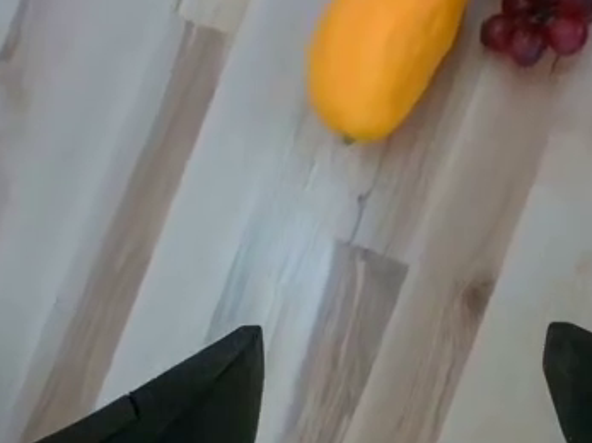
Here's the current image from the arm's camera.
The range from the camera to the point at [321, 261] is 11.3 inches.
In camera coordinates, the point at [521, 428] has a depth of 10.0 inches.
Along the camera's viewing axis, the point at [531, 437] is 9.9 inches out.
